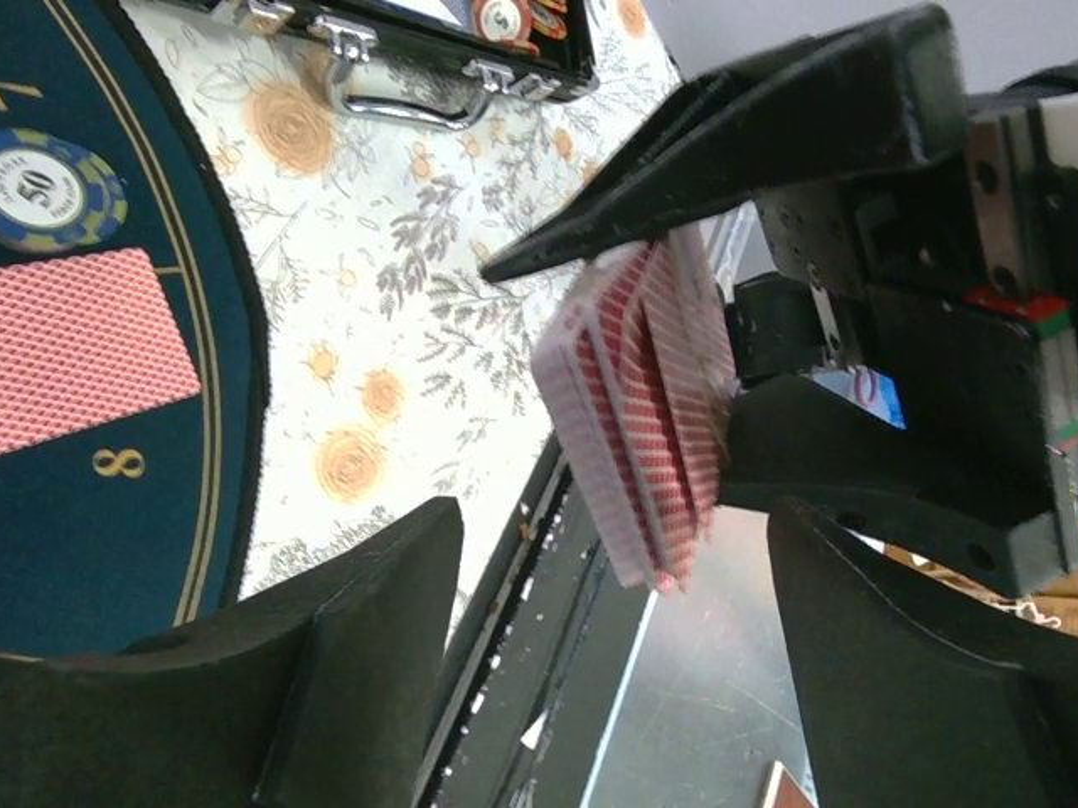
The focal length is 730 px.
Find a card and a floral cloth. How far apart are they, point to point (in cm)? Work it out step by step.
Card: at (46, 340), depth ≈ 26.9 cm
Floral cloth: at (379, 202), depth ≈ 40.0 cm
Gap in the image plane ≈ 12.0 cm
Depth gap = 40.0 - 26.9 = 13.1 cm
Total distance = √(gap in the image plane² + depth gap²) = √(12.0² + 13.1²) = 17.8 cm
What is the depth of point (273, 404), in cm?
34.2
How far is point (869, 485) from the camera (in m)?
0.168
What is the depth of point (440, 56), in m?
0.405
